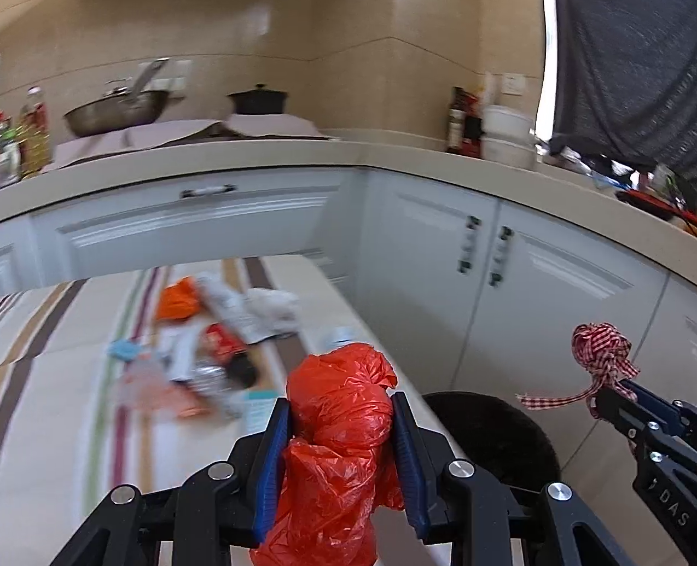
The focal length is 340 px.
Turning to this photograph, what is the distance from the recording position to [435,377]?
2.606 feet

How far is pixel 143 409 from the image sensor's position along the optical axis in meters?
0.201

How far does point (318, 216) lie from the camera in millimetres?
835

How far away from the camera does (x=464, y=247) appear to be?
64.1cm

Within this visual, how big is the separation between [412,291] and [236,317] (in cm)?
57.4

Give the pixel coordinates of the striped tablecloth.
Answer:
(6, 449)

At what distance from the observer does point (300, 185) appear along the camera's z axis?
769mm

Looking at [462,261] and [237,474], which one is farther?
[462,261]

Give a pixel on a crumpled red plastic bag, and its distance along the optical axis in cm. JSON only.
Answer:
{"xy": [335, 464], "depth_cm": 8.1}

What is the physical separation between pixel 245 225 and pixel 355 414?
0.696m

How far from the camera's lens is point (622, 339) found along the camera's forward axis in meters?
0.155

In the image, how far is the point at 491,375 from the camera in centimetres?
65.0

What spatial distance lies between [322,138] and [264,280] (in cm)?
54.7

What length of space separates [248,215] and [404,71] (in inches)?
25.58

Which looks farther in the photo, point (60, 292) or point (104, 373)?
point (60, 292)

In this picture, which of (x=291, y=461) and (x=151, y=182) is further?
(x=151, y=182)

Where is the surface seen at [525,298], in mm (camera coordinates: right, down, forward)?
(329, 21, 564)

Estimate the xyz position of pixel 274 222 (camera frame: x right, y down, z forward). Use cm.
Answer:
(-17.1, -14.5, 77.0)

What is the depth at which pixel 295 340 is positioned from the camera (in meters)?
0.305
